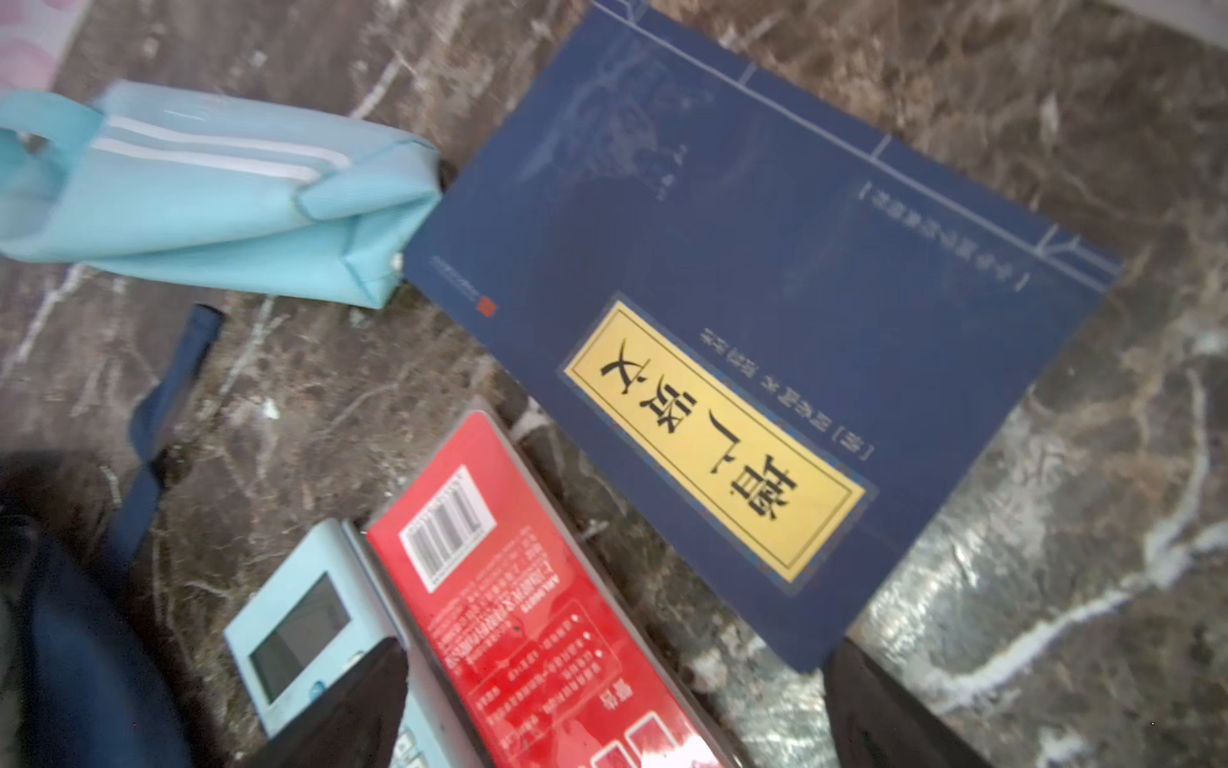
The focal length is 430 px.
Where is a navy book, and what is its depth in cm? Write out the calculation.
Pixel: (731, 266)
Endpoints: (505, 121), (964, 473)
Size in the image = √((964 - 505)² + (473 - 121)²) = 578 px
Real size ≈ 18.7 cm
Depth = focal length · real size / size in the image = 430 · 18.7 / 578 = 13.9 cm
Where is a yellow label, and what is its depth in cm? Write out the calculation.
Pixel: (714, 442)
Endpoints: (582, 346), (829, 538)
Size in the image = √((829 - 582)² + (538 - 346)²) = 313 px
Real size ≈ 9.2 cm
Depth = focal length · real size / size in the image = 430 · 9.2 / 313 = 12.6 cm
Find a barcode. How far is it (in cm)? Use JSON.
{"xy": [446, 528], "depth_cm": 16.9}
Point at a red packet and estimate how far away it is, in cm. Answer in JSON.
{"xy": [531, 599], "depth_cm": 15.2}
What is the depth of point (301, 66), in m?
0.230
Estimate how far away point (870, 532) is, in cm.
11.7
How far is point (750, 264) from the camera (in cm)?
13.7
